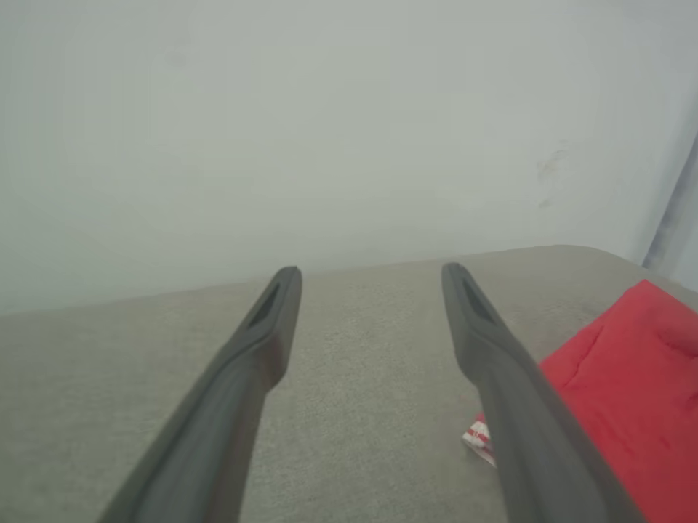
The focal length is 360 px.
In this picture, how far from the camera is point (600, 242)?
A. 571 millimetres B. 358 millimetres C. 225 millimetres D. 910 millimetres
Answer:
D.
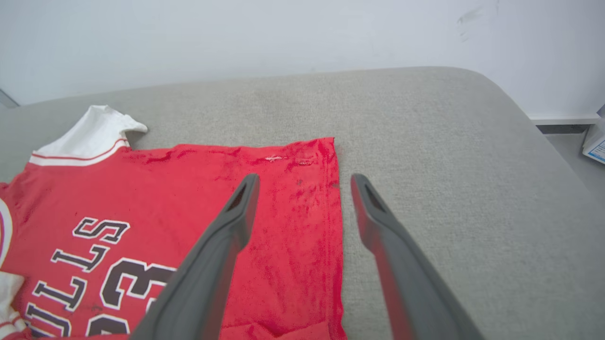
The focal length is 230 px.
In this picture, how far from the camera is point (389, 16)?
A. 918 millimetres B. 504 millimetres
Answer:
B.
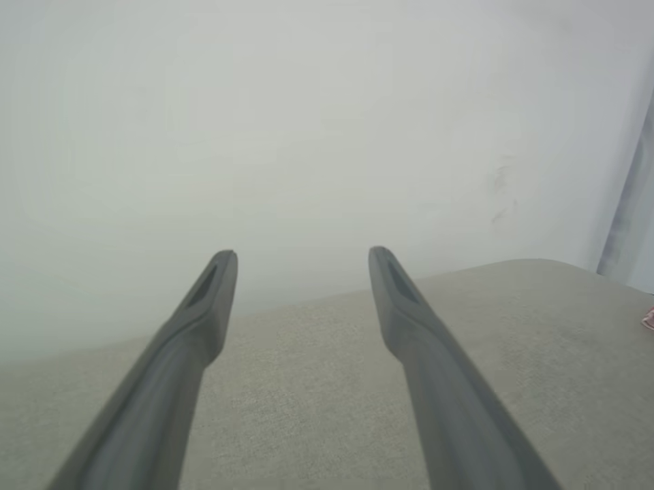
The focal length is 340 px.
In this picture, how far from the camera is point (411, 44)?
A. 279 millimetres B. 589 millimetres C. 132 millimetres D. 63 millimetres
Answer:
B.
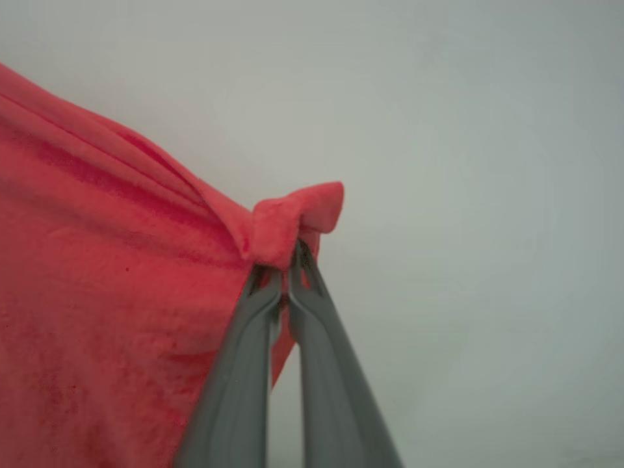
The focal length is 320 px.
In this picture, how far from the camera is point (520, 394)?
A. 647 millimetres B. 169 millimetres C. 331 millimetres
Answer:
C.
